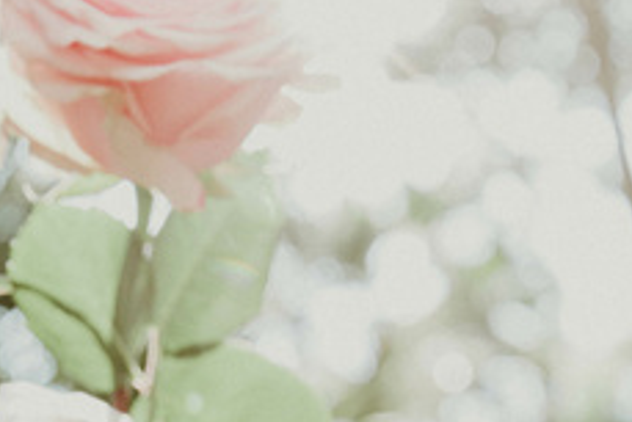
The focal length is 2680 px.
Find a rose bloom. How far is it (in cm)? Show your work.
Location: (139, 45)
Edges: (1, 28), (302, 64)
Apparent size = √((302 - 1)² + (64 - 28)²) = 303 px
Physical size ≈ 7.1 cm
Depth = focal length × physical size / apparent size = 2680 × 7.1 / 303 = 62.8 cm
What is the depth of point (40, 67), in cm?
63.0
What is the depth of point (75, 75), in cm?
62.5
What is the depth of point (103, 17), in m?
0.623
